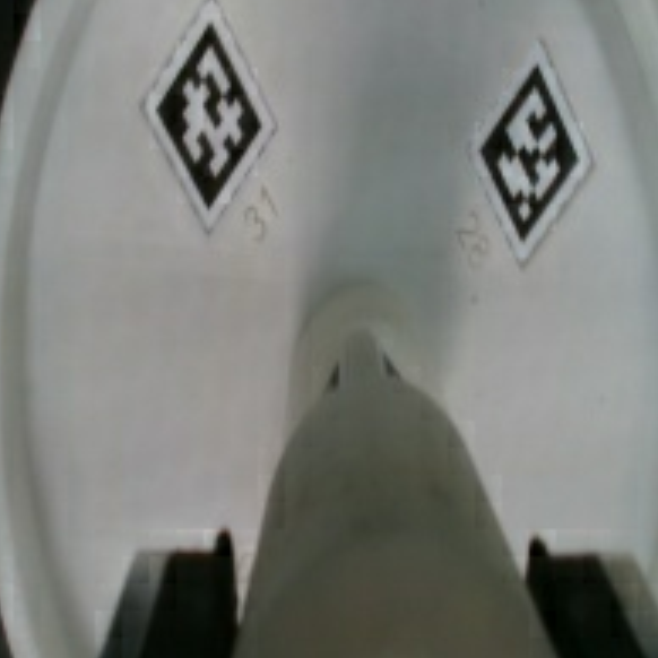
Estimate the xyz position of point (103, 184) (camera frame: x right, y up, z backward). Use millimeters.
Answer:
(-62, 22, -149)

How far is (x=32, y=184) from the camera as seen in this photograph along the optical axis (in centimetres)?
14.8

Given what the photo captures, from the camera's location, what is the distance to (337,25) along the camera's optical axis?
144 mm

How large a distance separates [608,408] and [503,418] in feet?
0.10

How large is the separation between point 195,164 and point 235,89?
0.02m

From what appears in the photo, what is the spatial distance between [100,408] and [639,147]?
15.9cm

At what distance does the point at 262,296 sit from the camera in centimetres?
15.4

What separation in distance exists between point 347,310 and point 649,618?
0.09 metres

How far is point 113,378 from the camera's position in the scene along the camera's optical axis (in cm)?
15.6

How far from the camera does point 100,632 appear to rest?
0.547ft

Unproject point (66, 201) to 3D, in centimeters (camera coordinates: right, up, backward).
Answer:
(-7.2, 2.0, -14.9)

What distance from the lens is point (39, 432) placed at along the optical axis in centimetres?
15.8

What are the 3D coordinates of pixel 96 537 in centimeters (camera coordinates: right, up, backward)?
(-6.9, -3.5, -16.3)

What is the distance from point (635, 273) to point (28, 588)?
0.599 feet

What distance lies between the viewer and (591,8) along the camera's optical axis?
143mm

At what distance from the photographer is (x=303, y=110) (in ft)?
0.48

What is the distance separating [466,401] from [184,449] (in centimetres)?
8.4

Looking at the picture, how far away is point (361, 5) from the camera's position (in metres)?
0.14
